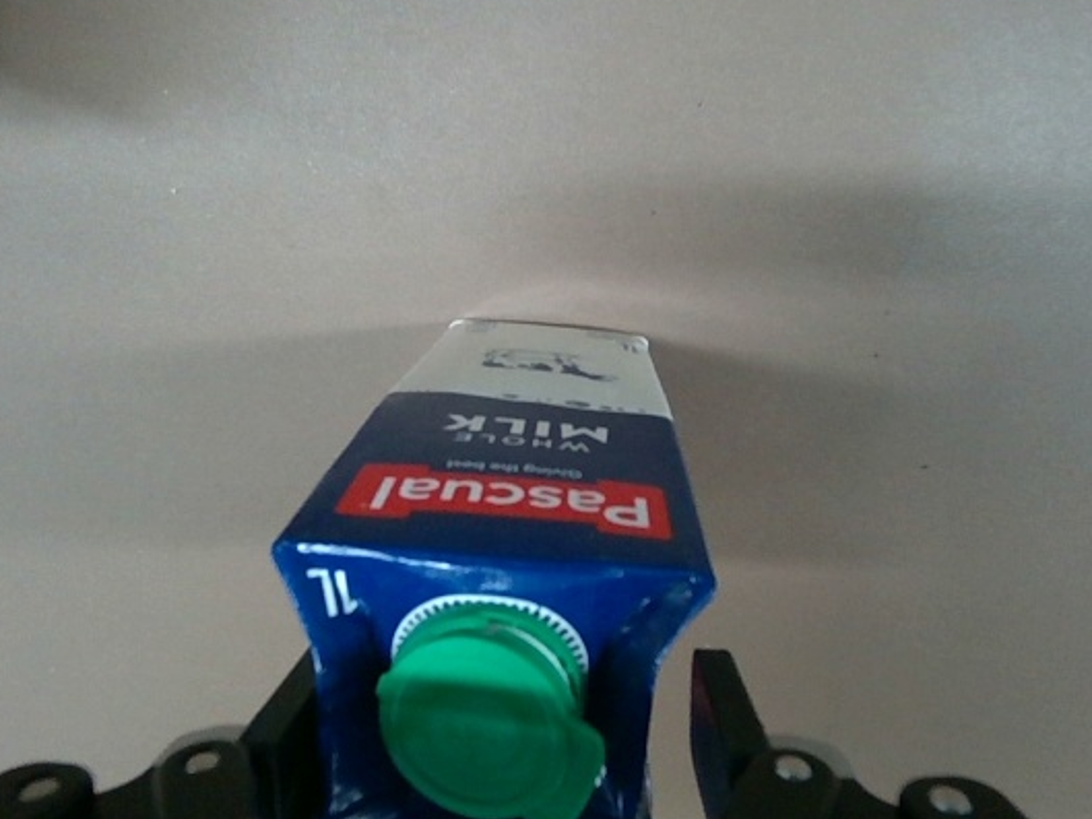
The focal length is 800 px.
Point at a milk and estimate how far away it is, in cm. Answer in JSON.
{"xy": [515, 564], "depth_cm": 12.2}
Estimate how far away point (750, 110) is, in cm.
28.3
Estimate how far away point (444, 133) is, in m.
0.288
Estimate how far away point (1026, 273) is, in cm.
29.7
